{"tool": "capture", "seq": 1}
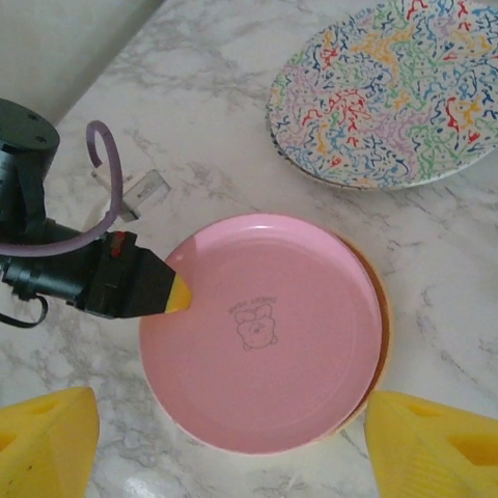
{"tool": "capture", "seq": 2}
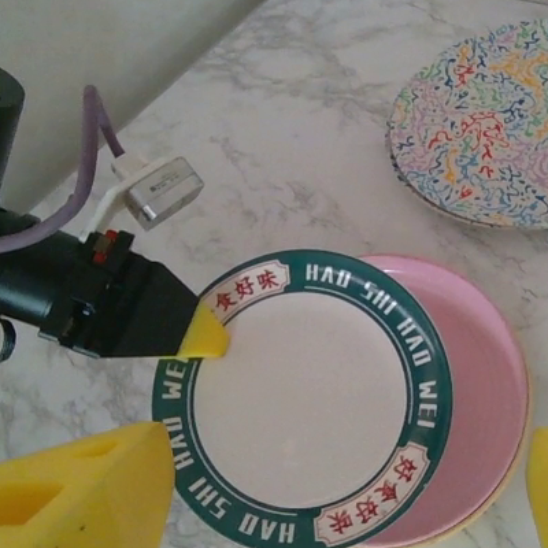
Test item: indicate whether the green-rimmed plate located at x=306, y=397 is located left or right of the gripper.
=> left
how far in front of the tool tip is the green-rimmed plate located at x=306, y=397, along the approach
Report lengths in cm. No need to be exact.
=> 19
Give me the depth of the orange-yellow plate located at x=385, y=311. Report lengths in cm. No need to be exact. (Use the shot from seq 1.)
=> 32
